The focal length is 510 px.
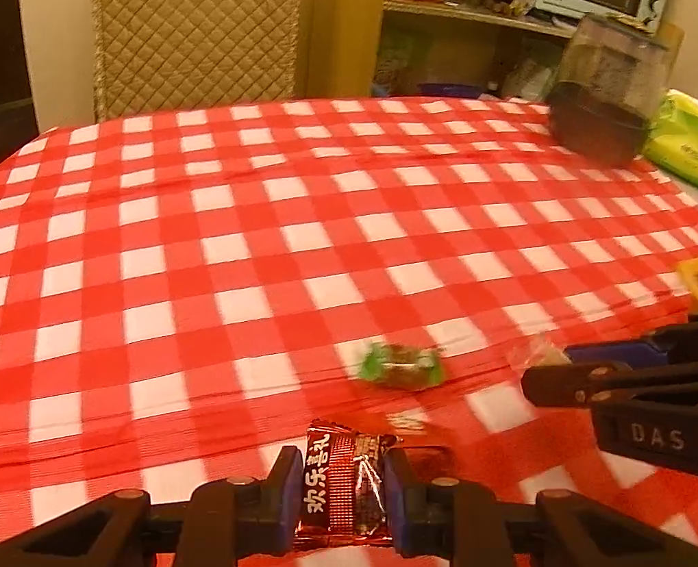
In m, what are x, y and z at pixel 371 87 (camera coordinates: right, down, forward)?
(0.045, -0.391, 0.969)

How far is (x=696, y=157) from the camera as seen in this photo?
53.2cm

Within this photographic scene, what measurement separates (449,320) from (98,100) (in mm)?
927

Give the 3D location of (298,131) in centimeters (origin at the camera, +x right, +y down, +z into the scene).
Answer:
(-4.7, -14.5, 47.0)

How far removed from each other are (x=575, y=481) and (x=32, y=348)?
296 millimetres

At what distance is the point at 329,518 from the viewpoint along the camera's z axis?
12.7 centimetres

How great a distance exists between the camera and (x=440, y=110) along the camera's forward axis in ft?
1.831

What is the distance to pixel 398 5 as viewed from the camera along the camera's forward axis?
865 mm

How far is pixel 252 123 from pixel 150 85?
2.030 ft

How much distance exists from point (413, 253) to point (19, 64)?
9.177 ft

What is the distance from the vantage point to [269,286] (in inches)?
11.87

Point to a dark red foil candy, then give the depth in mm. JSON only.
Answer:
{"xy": [342, 487], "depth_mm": 132}

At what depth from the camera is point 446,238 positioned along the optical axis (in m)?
0.360

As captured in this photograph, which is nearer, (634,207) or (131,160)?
(131,160)

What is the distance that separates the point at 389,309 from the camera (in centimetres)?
29.7

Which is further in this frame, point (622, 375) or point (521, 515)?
point (622, 375)

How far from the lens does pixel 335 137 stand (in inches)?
18.38

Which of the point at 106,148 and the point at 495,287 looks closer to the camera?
the point at 495,287
